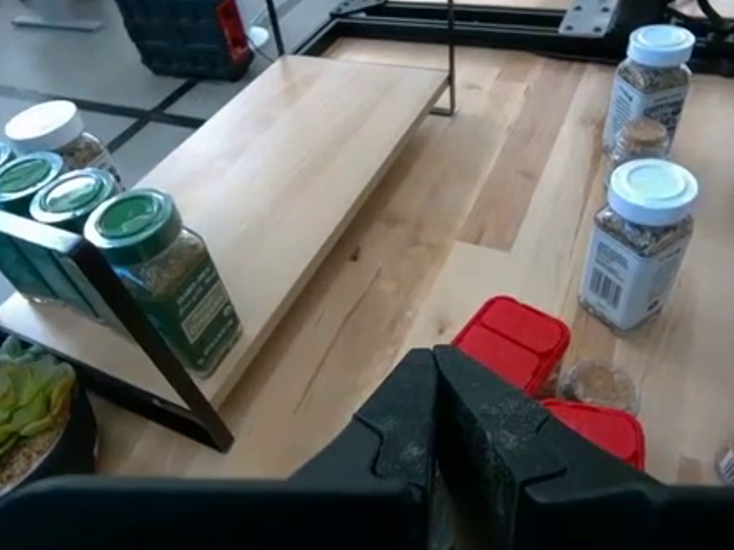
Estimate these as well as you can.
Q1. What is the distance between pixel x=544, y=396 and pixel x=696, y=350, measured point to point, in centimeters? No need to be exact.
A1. 14cm

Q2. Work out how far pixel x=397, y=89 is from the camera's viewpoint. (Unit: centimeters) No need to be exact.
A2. 54cm

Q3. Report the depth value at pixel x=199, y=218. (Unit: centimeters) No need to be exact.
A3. 44cm

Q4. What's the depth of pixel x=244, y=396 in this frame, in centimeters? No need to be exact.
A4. 37cm

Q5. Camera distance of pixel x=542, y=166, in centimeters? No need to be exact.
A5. 50cm

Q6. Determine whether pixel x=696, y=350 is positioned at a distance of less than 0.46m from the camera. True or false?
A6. True

